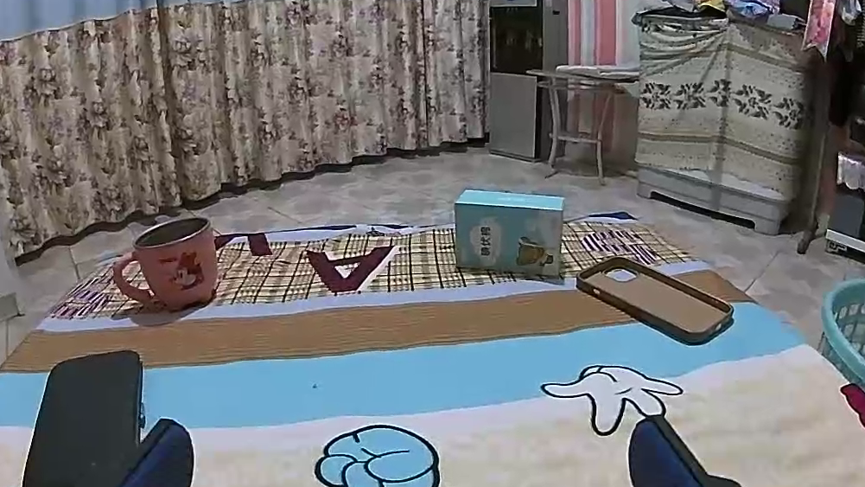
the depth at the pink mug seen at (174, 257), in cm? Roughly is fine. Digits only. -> 45
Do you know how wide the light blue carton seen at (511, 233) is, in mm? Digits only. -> 105
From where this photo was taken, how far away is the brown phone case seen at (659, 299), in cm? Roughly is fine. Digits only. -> 46
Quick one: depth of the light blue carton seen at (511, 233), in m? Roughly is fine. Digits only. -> 0.52
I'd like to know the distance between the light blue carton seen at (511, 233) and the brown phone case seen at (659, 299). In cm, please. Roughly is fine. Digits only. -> 16
